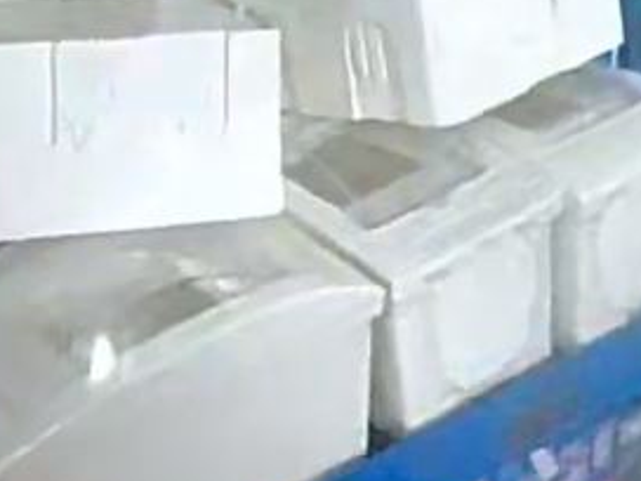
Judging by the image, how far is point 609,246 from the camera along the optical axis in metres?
0.439

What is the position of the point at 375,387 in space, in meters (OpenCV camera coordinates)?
(0.016, 0.043, 0.408)

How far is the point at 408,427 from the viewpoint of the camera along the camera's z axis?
0.420 metres

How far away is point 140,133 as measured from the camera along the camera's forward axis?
0.359 meters

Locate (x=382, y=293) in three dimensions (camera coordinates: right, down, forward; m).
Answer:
(0.017, 0.015, 0.387)

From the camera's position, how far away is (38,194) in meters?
0.357

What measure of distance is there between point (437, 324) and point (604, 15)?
0.395 ft

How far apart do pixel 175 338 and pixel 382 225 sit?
0.083 metres

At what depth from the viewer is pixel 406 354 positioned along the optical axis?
407 millimetres

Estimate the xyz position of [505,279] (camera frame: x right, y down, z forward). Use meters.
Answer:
(0.056, 0.011, 0.421)

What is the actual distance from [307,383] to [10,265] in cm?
8.9

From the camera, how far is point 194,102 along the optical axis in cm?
35.9

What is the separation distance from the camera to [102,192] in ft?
1.188

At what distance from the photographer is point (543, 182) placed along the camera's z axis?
42.8cm

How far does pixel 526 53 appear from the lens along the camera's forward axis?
16.79 inches

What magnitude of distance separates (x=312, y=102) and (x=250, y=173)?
6.9 centimetres
